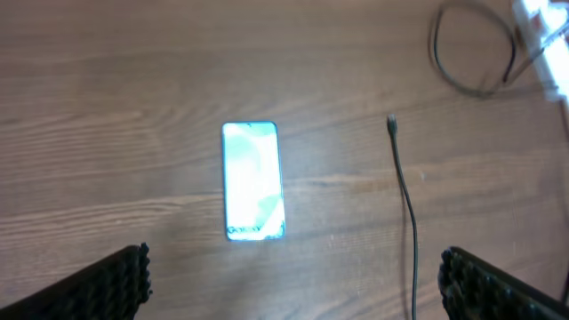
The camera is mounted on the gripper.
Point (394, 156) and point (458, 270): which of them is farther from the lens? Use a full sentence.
Between point (394, 156) and point (458, 270), the one lying at greater depth is point (394, 156).
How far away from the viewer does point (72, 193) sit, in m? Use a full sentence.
The camera depth at point (72, 193) is 0.349 meters.
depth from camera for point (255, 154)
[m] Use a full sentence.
The z-distance from the camera to point (255, 154) is 0.389 meters.
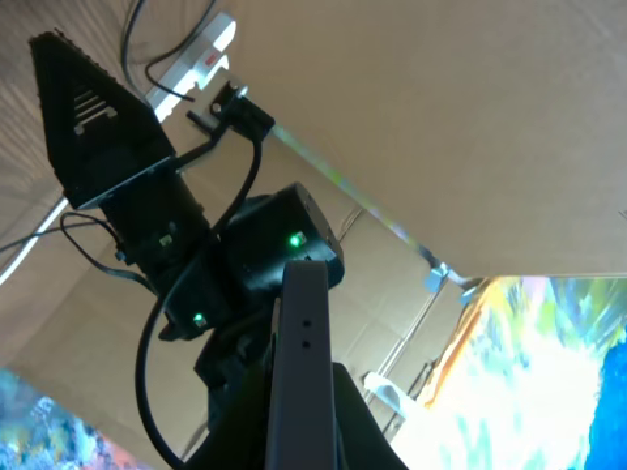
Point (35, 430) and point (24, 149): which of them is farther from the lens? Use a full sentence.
Between point (35, 430) and point (24, 149), the one lying at greater depth is point (35, 430).
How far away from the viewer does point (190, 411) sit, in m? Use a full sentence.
The camera depth at point (190, 411) is 0.956 meters.
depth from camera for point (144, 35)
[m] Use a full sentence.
The z-distance from the camera to point (144, 35) is 0.445 meters.
